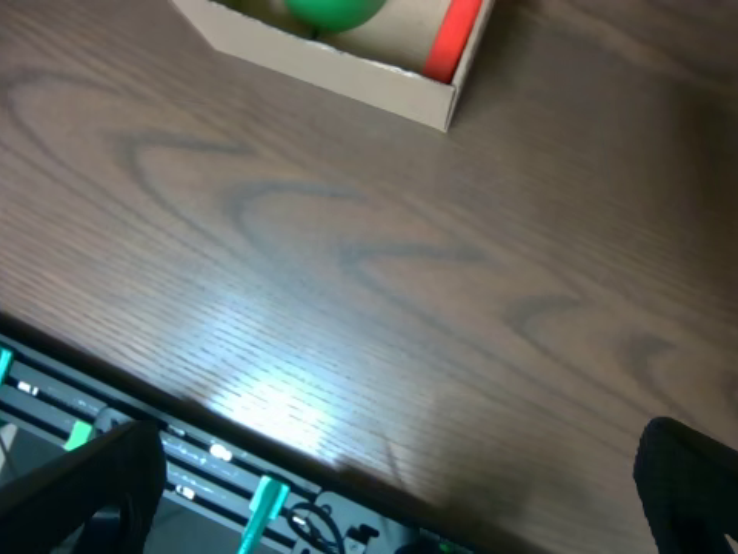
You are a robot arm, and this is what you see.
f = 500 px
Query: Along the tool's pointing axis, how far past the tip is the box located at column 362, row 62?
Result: approximately 24.2 cm
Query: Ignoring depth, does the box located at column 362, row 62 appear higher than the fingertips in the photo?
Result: yes
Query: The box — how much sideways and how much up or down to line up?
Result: left by 2.2 cm / up by 6.3 cm
